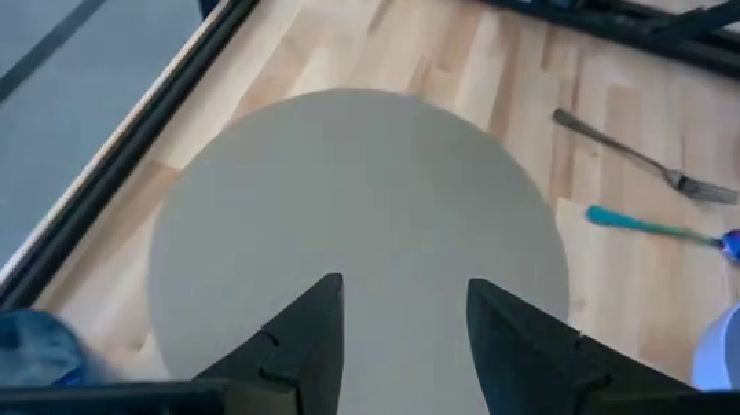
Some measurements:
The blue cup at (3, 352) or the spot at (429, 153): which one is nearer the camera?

The blue cup at (3, 352)

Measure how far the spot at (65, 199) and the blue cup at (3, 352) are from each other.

About 13.0 cm

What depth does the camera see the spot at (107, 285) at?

About 36.5 cm

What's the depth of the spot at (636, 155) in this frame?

About 50.0 cm

